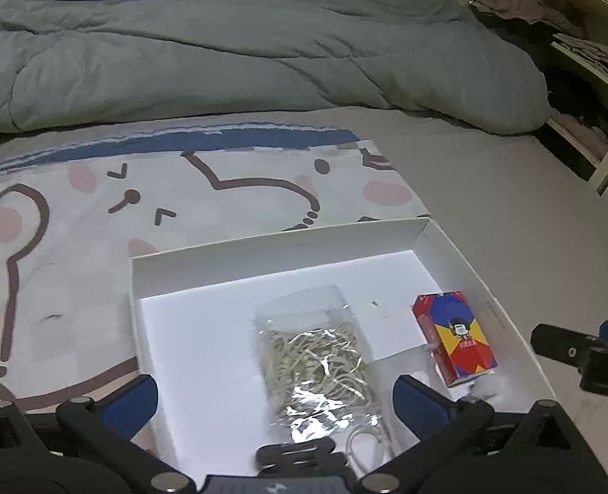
What distance separates the surface at (23, 280) from the camera? Roughly is fine. -> 257 mm
What's the range from the camera to the surface at (470, 23)? Roughly is fine. -> 979 mm
Would the surface at (314, 318) be farther from the viewpoint than the black clip located at (300, 455)? Reply YES or NO. -> YES
At what distance from the camera does the surface at (368, 289) appear? Roughly is fine. -> 352 mm
Tell me the distance from the camera to the surface at (103, 216). Roughly is fine. -> 326 mm
I'd like the distance from the camera to the shallow white box located at (267, 251). Roughly is fine. -> 317 mm
I'd like the distance from the camera to the cartoon-print sheet located at (61, 241). Roughly is fine. -> 294 mm
Let me know the depth of the grey quilt located at (181, 50). Roughly is fine. -> 513 mm
